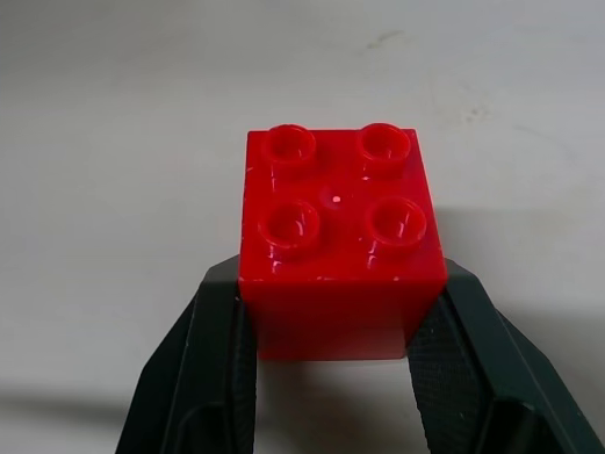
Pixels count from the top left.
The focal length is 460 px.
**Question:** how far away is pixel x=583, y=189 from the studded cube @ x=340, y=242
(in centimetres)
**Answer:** 8.2 cm

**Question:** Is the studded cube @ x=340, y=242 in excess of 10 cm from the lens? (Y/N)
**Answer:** N

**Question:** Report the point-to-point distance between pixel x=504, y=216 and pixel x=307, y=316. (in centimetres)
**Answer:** 6.5 cm

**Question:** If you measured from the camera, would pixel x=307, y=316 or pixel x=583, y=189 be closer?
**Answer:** pixel x=307, y=316

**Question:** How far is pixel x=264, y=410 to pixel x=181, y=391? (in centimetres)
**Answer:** 3.3 cm

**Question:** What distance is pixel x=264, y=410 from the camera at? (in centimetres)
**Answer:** 9.0 cm

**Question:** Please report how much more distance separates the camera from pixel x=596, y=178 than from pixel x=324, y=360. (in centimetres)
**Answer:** 3.1 cm

